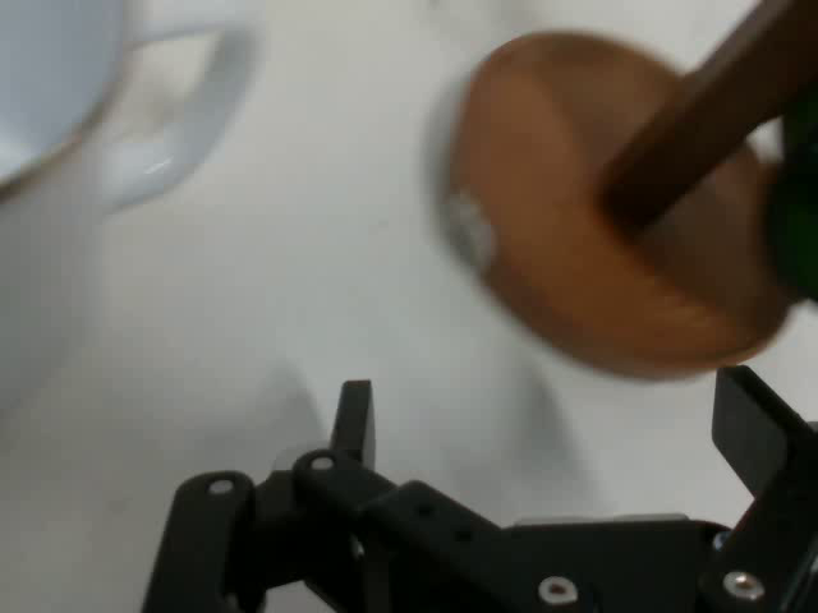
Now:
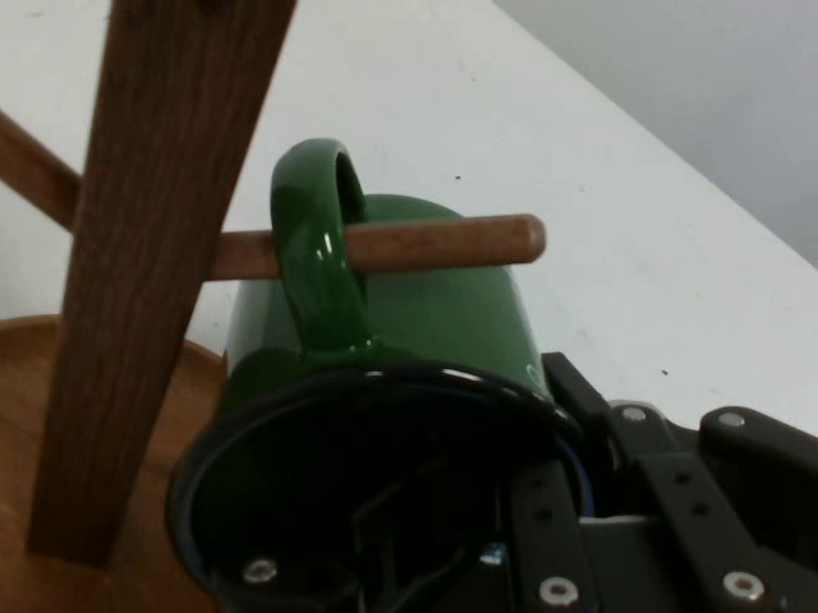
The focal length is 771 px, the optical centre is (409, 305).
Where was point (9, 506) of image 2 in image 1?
[568, 173]
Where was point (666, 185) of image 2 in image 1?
out of view
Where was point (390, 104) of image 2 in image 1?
out of view
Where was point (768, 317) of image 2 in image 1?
out of view
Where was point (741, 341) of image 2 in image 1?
out of view
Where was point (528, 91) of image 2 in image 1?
out of view
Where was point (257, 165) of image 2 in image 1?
out of view
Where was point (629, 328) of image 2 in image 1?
out of view
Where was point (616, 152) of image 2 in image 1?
out of view
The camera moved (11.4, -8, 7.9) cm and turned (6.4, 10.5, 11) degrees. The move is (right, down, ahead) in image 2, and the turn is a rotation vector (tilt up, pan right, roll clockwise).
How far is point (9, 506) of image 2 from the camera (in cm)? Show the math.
Match in image 1: (568, 173)
Lens distortion: small
Corrected for the turn = (568, 173) rotated by (-6.4, -10.5, -11) degrees = (405, 248)
Parallax in x = 405 − 9 = 396 px
Pixels from centre = 405 − 409 = -4 px
Depth = (focal length × move right − pixels from centre × move ahead) / parallax = (771 × 11.4 − (-4) × 7.9) / 396 = (8789.4 − (-31.6)) / 396 = 8821 / 396 = 22.3 cm
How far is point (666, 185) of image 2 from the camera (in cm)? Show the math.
Match in image 1: out of view, so can't triangulate
Depth by eye ≈ 53.0 cm
